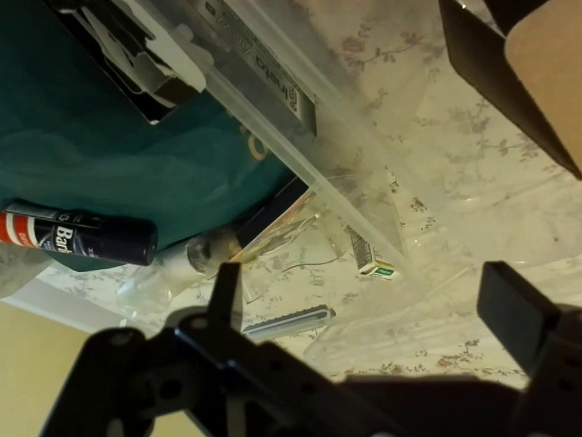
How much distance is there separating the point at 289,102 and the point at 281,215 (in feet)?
0.279

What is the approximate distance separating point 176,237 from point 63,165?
13.2 cm

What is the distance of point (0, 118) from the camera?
0.263 metres

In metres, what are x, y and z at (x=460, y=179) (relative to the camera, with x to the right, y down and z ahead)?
(0.237, -0.055, 0.630)

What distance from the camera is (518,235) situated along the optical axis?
0.707m

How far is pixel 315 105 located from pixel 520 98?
18.7 centimetres

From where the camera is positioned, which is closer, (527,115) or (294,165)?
(527,115)

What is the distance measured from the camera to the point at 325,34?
1.584 ft

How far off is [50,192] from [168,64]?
19.1 cm

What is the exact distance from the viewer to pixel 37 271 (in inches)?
19.57

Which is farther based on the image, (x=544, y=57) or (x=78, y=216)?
(x=78, y=216)

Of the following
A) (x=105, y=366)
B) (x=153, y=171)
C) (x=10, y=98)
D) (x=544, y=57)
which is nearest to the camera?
(x=105, y=366)

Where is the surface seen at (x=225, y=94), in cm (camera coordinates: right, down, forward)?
(-3.7, -6.9, 24.9)

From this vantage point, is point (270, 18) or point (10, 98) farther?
point (270, 18)

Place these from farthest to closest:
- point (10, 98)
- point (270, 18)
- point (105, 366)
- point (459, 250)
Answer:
1. point (459, 250)
2. point (270, 18)
3. point (10, 98)
4. point (105, 366)

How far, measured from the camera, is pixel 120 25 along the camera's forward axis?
0.210m

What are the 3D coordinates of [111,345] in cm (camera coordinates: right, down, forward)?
(-4.2, 2.9, 10.2)

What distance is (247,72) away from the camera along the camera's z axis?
0.962ft

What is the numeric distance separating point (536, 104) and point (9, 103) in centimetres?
30.2

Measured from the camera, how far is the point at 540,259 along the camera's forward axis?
745 mm

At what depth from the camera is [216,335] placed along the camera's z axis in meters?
0.109

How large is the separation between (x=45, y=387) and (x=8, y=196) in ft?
2.729

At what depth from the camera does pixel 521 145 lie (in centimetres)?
57.6
